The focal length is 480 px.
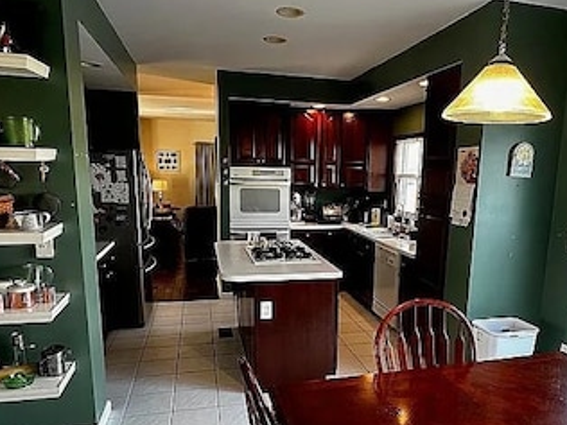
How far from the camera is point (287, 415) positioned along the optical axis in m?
1.51

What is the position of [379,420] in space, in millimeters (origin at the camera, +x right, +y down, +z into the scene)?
(312, 674, 1440)

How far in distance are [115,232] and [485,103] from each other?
3.77 meters

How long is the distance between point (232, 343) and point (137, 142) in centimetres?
214

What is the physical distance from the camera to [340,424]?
56.2 inches

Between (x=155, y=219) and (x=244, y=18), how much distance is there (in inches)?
177

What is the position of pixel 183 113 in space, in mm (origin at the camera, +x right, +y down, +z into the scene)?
(-1798, -1778, 9459)

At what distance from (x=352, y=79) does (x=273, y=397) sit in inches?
185

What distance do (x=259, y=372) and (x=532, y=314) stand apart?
1.99 meters

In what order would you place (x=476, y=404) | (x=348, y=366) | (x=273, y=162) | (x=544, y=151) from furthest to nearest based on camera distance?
(x=273, y=162) > (x=348, y=366) > (x=544, y=151) > (x=476, y=404)

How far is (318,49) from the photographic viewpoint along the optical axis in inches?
174

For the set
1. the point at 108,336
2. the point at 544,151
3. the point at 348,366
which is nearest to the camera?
the point at 544,151

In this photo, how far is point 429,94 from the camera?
3895 millimetres

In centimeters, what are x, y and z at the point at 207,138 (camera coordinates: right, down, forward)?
(-148, -142, 1014)

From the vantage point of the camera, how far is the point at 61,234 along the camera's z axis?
2.57m

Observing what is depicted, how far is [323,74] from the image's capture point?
18.3 feet

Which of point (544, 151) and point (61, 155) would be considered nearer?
point (61, 155)

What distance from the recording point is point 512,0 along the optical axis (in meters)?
2.95

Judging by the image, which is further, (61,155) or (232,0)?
(232,0)

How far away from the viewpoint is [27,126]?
7.80 ft

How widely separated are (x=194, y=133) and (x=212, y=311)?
216 inches

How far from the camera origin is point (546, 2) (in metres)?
2.96

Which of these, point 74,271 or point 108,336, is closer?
point 74,271
